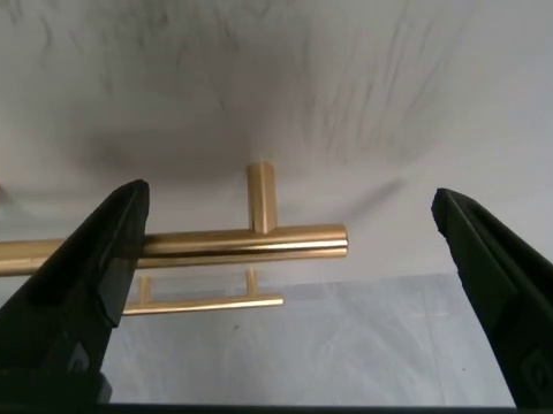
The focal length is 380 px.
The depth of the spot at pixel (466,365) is 48 centimetres.
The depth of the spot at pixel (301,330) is 48 centimetres.
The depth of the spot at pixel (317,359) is 47 centimetres.
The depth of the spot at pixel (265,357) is 46 centimetres.
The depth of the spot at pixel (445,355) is 48 centimetres.
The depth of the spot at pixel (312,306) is 49 centimetres.
